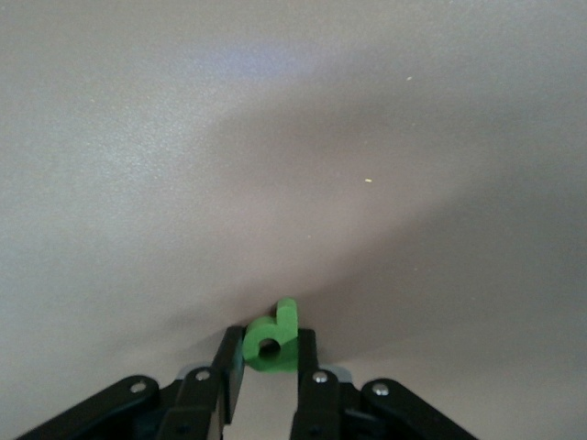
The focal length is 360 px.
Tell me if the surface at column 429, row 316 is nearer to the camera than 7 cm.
No
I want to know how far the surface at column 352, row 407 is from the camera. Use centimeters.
Roughly 10.9 cm
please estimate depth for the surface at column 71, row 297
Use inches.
Roughly 6.1 in
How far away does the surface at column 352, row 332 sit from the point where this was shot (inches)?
Roughly 6.1 in
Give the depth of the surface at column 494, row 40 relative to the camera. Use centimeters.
Roughly 12.8 cm
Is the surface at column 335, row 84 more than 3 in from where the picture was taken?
Yes
